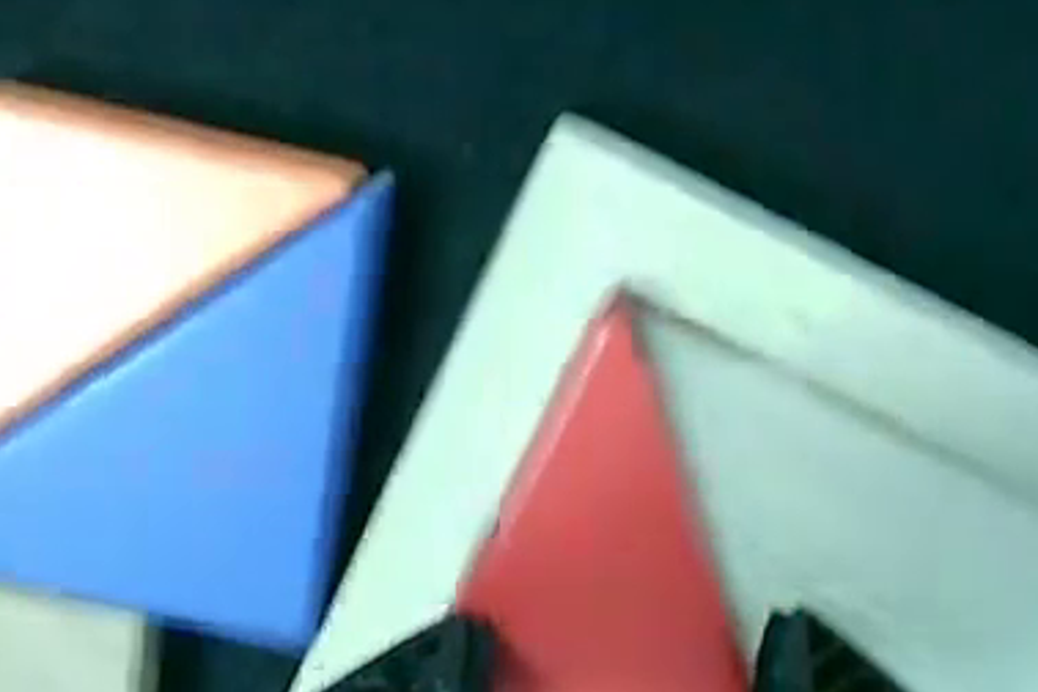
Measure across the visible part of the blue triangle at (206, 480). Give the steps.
Real span ~ 3.4 cm
Opposite edges: (122, 355), (311, 635)
Span in pixels = sqrt((311 - 122)**2 + (635 - 355)**2) = 338 px
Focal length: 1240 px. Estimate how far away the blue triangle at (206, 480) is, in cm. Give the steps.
Distance from the camera = focal length * real span / span in pixels = 1240 * 3.4 / 338 = 12.5 cm
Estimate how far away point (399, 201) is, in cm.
11.5
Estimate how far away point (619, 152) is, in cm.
11.0
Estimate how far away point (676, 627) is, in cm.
12.9
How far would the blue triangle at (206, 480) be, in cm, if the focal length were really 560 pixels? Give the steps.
Distance from the camera = focal length * real span / span in pixels = 560 * 3.4 / 338 = 5.6 cm
